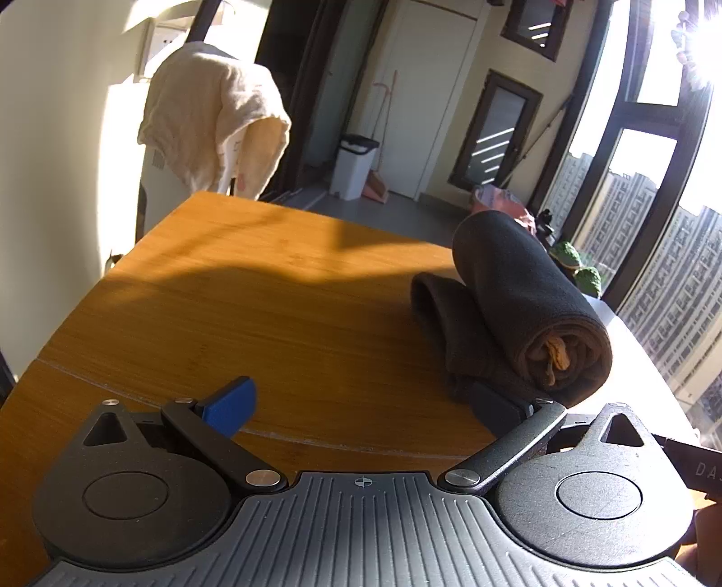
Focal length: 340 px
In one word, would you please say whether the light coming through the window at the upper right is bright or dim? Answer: Bright
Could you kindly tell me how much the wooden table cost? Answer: I can't tell from the photo.
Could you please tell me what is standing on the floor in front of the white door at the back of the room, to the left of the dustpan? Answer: It is a white bin with a dark rim.
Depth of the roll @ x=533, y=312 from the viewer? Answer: ~6.4 in.
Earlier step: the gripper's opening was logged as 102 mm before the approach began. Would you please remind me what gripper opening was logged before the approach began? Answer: The gripper opening was logged as 102 mm.
